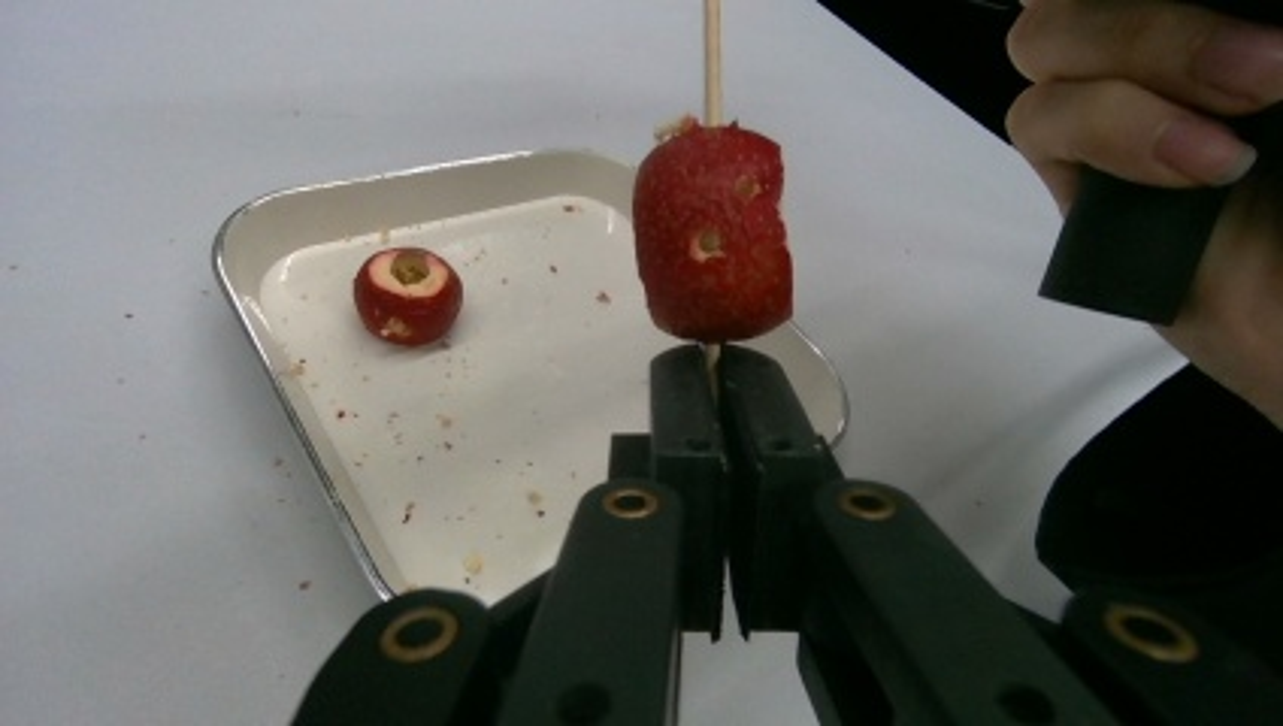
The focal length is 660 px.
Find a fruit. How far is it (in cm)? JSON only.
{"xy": [406, 288], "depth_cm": 18.0}
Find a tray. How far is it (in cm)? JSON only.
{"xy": [455, 431], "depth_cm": 17.7}
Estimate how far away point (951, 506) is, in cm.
21.6
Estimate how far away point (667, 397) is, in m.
0.088
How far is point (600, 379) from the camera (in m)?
0.203
